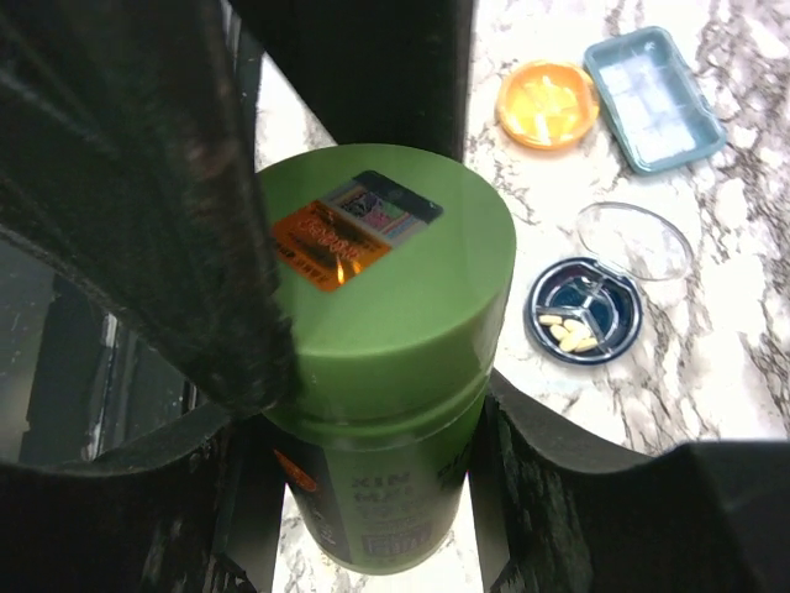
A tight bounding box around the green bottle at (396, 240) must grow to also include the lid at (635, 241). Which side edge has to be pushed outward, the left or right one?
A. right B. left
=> A
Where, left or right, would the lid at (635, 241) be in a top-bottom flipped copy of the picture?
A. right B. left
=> A
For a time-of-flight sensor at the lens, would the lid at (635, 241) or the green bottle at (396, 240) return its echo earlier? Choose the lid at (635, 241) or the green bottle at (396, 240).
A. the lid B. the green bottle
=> B
